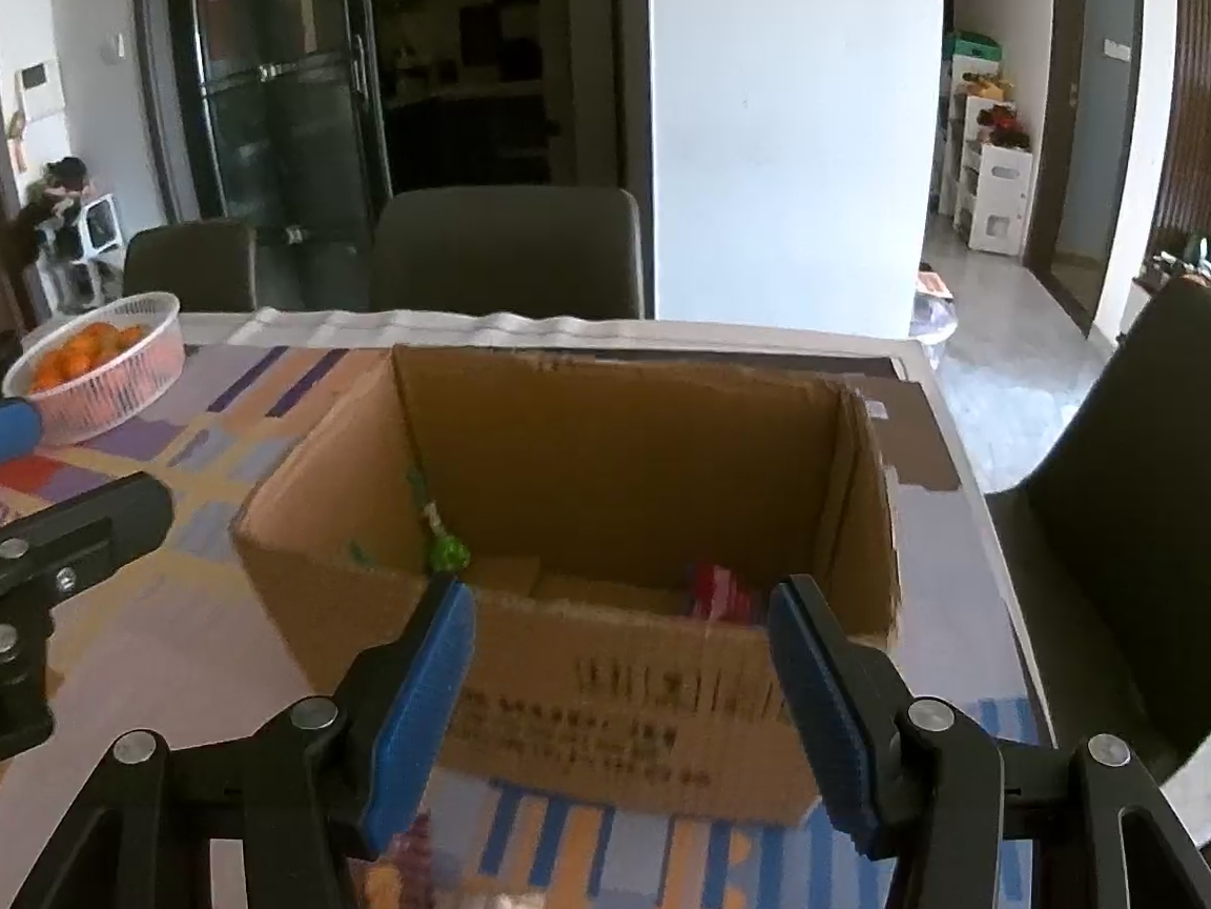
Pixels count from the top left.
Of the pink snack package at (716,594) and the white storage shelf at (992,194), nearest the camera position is the pink snack package.
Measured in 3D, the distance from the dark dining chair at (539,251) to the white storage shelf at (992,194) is 3072 mm.
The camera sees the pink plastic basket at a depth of 510 mm.
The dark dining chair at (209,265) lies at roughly 813 mm from the camera.
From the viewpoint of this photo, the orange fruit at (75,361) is 520 mm away.
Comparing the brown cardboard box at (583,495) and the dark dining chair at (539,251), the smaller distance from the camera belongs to the brown cardboard box.
